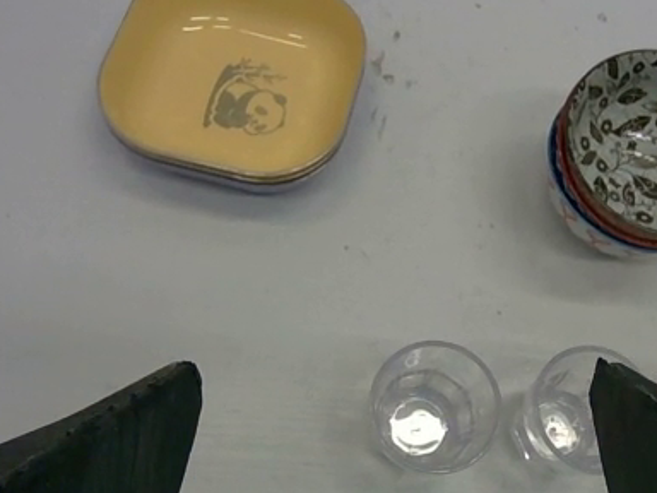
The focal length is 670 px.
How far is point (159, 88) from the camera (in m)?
0.407
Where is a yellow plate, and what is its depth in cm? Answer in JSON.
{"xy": [231, 72], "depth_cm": 42.5}
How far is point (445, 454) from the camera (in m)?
0.360
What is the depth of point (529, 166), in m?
0.453
